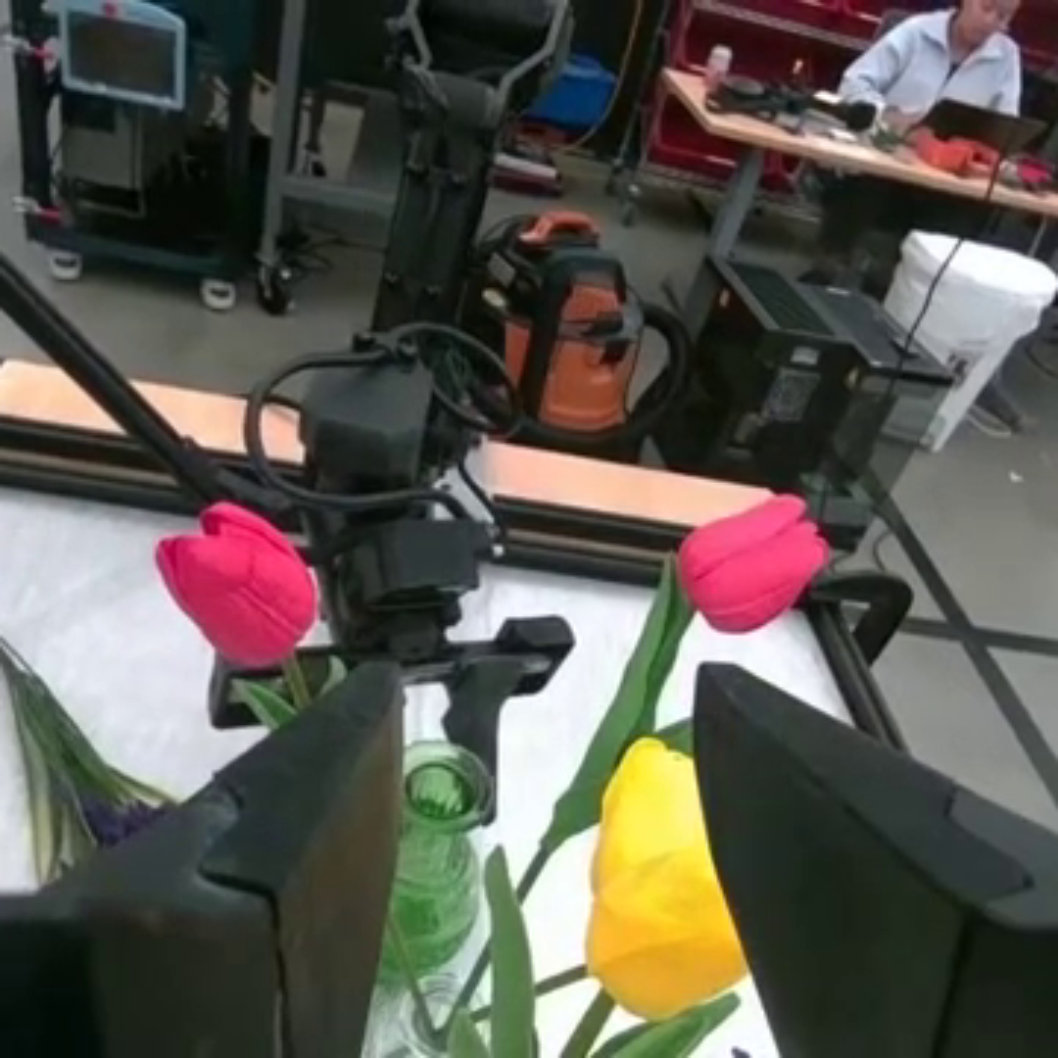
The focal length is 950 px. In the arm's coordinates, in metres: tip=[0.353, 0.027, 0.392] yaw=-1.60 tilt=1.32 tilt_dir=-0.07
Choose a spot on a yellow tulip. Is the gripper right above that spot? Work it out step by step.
Yellow tulip: at (665, 959)
Going straight down, the gripper lands: below the image
Offset right in the image ≈ 0.047 m
Offset up in the image ≈ 0.029 m
Image right, in the arm's axes = (cos(yaw), sin(yaw)) = (cos(-1.60), sin(-1.60)) = (-0.029, -1.000)
Image up, in the arm's axes = (-sin(yaw), cos(yaw)) = (1.000, -0.029)
Move = offset right × image right + offset up × image up = 0.047 × (-0.029, -1.000) + 0.029 × (1.000, -0.029) = (0.028, -0.048) m
New position = tip + move = (0.353, 0.027) + (0.028, -0.048) = (0.381, -0.021) m
Distance to move = √(0.028² + (-0.048)²) = 0.056 m
Lined up (within 0.02 m)? 0.056 ≥ 0.02, so no
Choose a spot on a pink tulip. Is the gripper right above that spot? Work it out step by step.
Pink tulip: at (239, 583)
Going straight down, the gripper lands: below the image
Offset right in the image ≈ -0.055 m
Offset up in the image ≈ 0.115 m
Image right, in the arm's axes = (cos(yaw), sin(yaw)) = (cos(-1.60), sin(-1.60)) = (-0.029, -1.000)
Image up, in the arm's axes = (-sin(yaw), cos(yaw)) = (1.000, -0.029)
Move = offset right × image right + offset up × image up = -0.055 × (-0.029, -1.000) + 0.115 × (1.000, -0.029) = (0.117, 0.052) m
New position = tip + move = (0.353, 0.027) + (0.117, 0.052) = (0.470, 0.079) m
Distance to move = √(0.117² + 0.052²) = 0.128 m
Lined up (within 0.02 m)? 0.128 ≥ 0.02, so no
